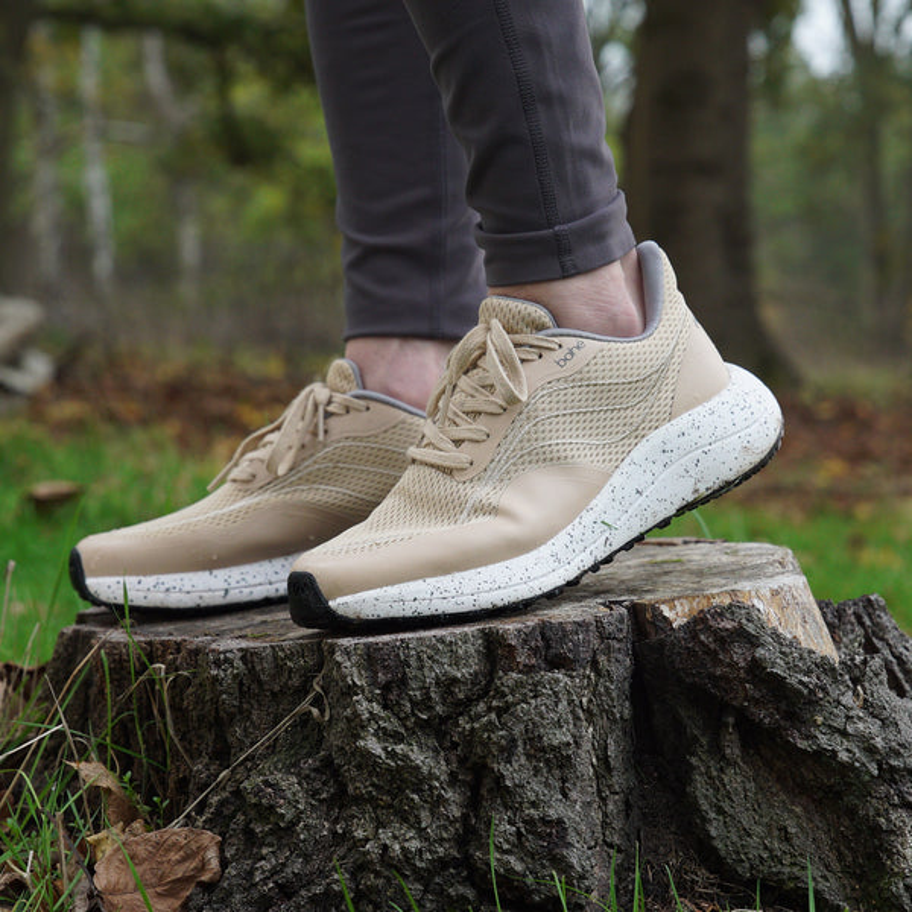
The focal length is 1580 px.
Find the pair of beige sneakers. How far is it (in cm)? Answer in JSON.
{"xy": [459, 475], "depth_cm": 83.0}
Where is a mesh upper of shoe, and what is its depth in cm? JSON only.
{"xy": [541, 427], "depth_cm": 83.4}
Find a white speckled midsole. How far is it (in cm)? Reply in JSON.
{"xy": [610, 514], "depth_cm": 83.1}
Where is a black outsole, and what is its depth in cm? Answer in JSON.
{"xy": [330, 620], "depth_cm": 77.4}
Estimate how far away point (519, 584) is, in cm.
79.6
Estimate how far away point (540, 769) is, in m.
0.75
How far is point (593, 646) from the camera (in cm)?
77.5
